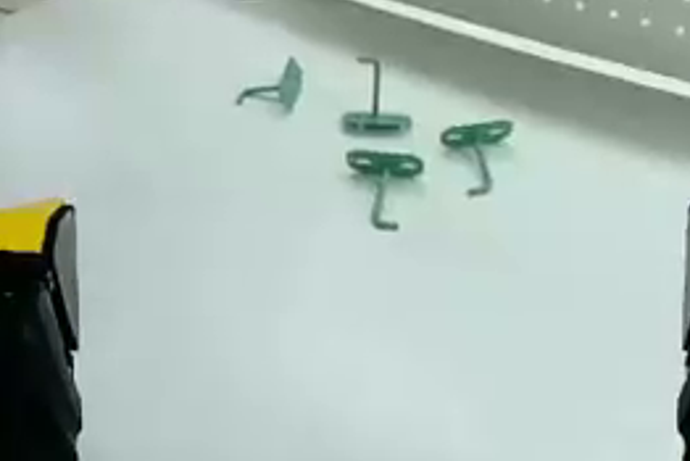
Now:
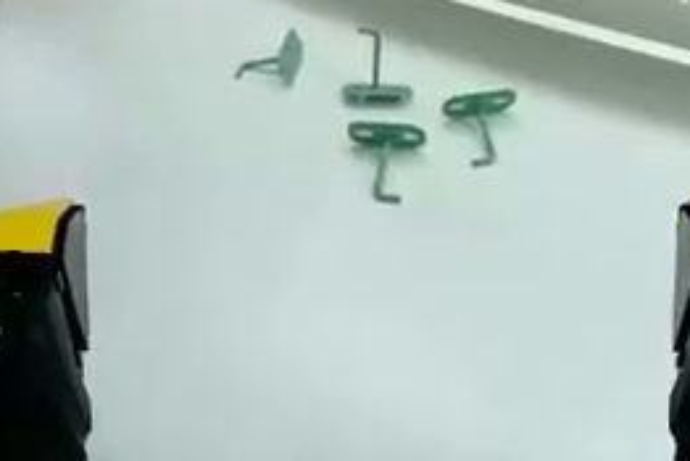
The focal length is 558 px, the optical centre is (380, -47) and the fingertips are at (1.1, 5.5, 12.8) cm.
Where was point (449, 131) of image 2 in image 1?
[447, 160]
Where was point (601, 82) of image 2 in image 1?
[597, 113]
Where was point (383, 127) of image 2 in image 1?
[381, 156]
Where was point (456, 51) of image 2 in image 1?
[455, 81]
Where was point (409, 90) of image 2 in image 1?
[408, 120]
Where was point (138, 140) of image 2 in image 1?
[139, 162]
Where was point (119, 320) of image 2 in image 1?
[118, 335]
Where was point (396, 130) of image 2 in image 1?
[394, 159]
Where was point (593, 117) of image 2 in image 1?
[589, 147]
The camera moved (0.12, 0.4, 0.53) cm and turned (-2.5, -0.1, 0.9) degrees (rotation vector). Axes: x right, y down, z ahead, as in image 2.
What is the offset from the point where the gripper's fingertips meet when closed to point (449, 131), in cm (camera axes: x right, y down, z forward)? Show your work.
In image 1: (447, 160)
Lens distortion: small
Corrected for the turn = (447, 160) rotated by (2.5, 0.1, -0.9) degrees = (450, 132)
Disparity in x = 450 - 449 = 1 px, too small to triangulate
Depth ≈ 31.4 cm
Right of the camera ≈ 4.1 cm
Down from the camera ≈ 10.4 cm
Offset = (right, down, depth) - fingertips = (4.1, 10.4, 31.4) - (1.1, 5.5, 12.8) = (3.0, 4.9, 18.6) cm
Is that point where the fingertips would close? no
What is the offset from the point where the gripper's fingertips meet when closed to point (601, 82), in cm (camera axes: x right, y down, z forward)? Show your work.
In image 1: (597, 113)
Lens distortion: too large to triangulate
Depth ≈ 34.2 cm
Right of the camera ≈ 14.7 cm
Down from the camera ≈ 8.6 cm
Offset = (right, down, depth) - fingertips = (14.7, 8.6, 34.2) - (1.1, 5.5, 12.8) = (13.6, 3.1, 21.4) cm
Is that point where the fingertips would close? no
